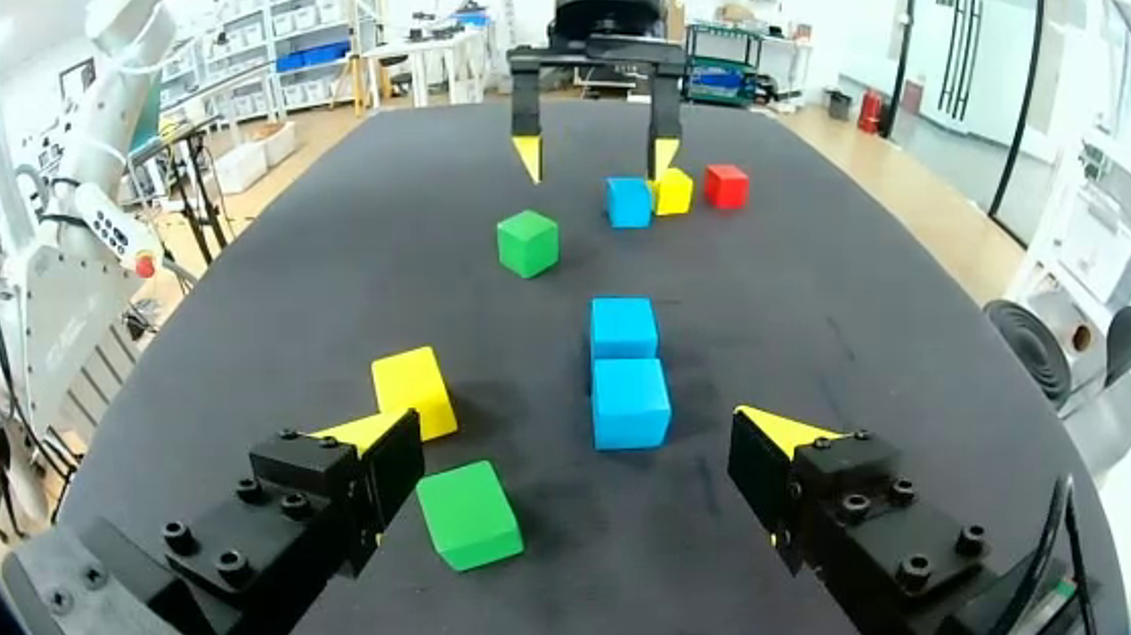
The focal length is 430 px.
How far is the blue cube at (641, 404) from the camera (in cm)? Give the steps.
Physical size ≈ 3.1 cm
Endpoints: (593, 404), (669, 404)
Size in pixels = 669 − 593 = 76 px
Depth = focal length × physical size / size in pixels = 430 × 3.1 / 76 = 17.5 cm
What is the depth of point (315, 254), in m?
0.293
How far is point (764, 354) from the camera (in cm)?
23.0
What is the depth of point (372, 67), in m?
1.963
